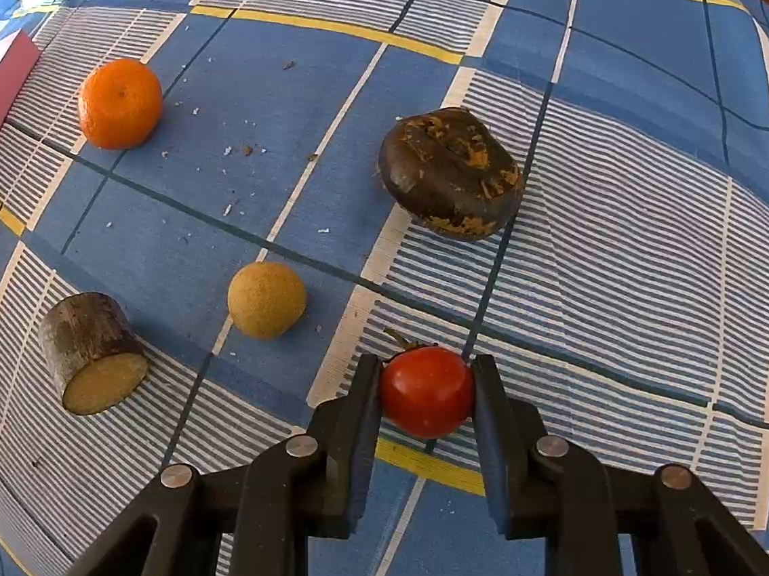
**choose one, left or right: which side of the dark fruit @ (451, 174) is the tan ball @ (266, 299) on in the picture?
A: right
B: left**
B

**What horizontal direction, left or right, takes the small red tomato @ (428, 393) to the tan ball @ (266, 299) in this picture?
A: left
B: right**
A

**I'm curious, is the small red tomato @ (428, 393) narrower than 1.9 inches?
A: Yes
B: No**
A

